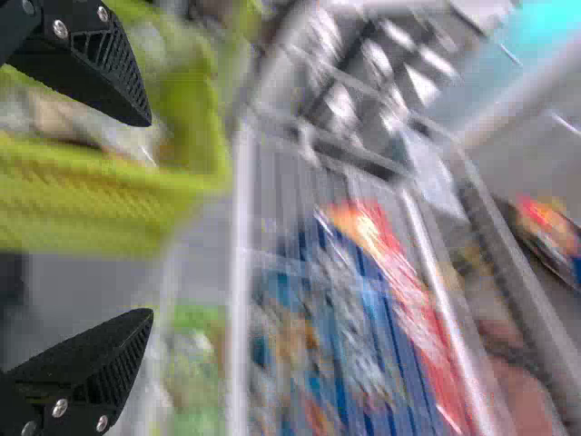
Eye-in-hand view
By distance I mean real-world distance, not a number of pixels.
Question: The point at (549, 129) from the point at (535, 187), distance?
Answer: 25.6 centimetres.

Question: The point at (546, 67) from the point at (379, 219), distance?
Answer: 23.9 centimetres.

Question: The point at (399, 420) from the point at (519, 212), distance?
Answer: 104.6 centimetres.

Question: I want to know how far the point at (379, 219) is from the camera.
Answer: 45.5 centimetres.

